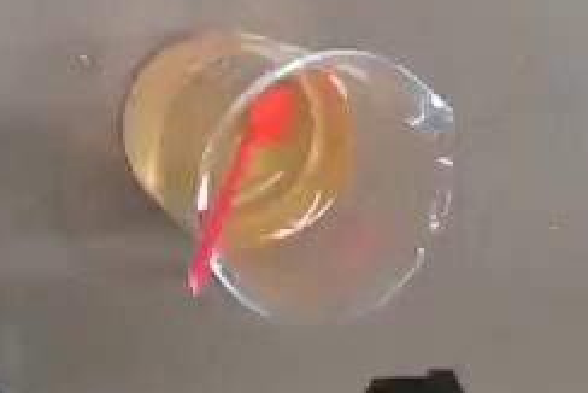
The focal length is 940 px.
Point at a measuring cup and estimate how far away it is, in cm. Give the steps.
Pixel: (340, 208)
Opposite edges: (129, 155), (449, 205)
Size in the image = √((449 − 129)² + (205 − 155)²) = 324 px
True size ≈ 10.7 cm
Distance = focal length × true size ÷ size in the image = 940 × 10.7 ÷ 324 = 31.0 cm
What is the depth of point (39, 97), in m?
0.315
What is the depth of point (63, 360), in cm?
33.5
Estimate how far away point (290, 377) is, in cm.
37.0
